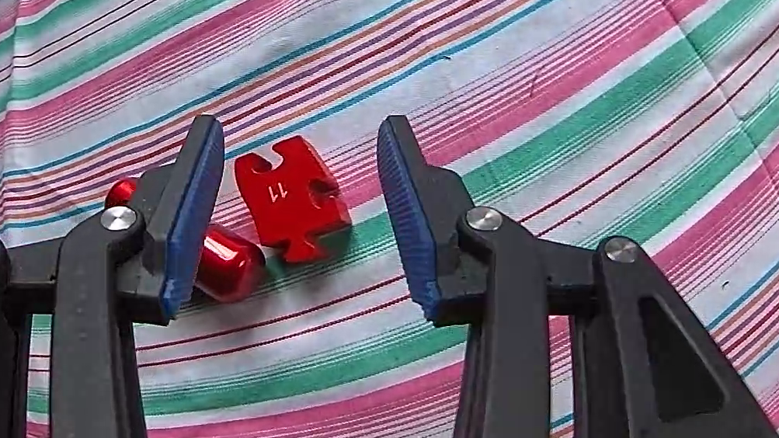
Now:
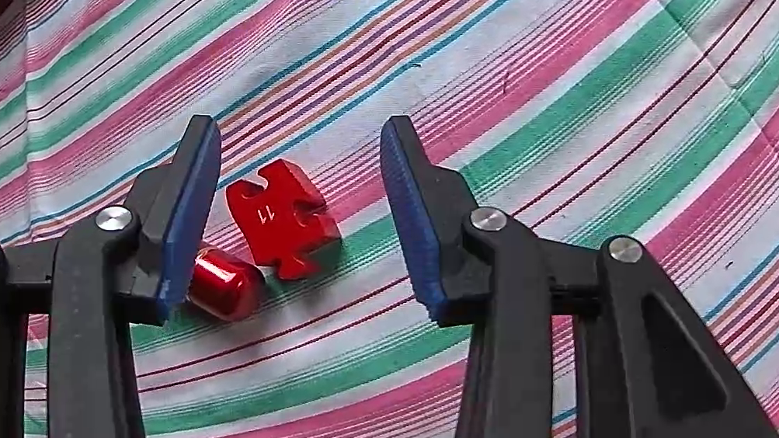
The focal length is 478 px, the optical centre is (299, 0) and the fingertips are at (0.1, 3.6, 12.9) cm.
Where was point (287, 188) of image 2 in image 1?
[303, 166]
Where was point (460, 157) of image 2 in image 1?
[483, 153]
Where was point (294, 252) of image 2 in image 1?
[304, 235]
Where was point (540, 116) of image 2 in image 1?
[563, 122]
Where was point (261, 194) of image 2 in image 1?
[273, 171]
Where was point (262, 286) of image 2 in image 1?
[262, 268]
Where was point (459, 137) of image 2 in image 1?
[483, 133]
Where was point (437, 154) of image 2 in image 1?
[460, 149]
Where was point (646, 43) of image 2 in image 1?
[667, 66]
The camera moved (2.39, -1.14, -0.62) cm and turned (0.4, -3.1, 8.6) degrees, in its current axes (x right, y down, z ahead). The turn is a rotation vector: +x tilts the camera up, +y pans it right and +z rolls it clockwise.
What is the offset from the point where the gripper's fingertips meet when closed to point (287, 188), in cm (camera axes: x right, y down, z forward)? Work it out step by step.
Same point in image 1: (303, 166)
Lens distortion: small
With the camera's turn undone = (303, 166) rotated by (-0.4, 3.1, -8.6) degrees = (354, 166)
Shift in x = 354 - 287 = 67 px
Pixels from centre = 354 - 299 = 55 px
Depth = (focal length * move right - pixels from centre * move ahead) / shift = (478 * 2.39 - 55 * (-0.62)) / 67 = (1142.42 - (-34.1)) / 67 = 1176.52 / 67 = 17.6 cm
Right of the camera: about -0.5 cm
Down from the camera: about 7.3 cm
From the fingertips = (right, down, depth) - fingertips = (-0.5, 7.3, 17.6) - (0.1, 3.6, 12.9) = (-0.6, 3.7, 4.7) cm
Between the fingers? no
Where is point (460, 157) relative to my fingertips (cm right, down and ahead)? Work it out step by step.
Same point in image 1: (483, 153)
Lens distortion: too large to triangulate
Depth by eye: about 15.9 cm
Right of the camera: about 5.8 cm
Down from the camera: about 5.6 cm
From the fingertips = (right, down, depth) - fingertips = (5.8, 5.6, 15.9) - (0.1, 3.6, 12.9) = (5.7, 2.0, 3.0) cm
Between the fingers? no
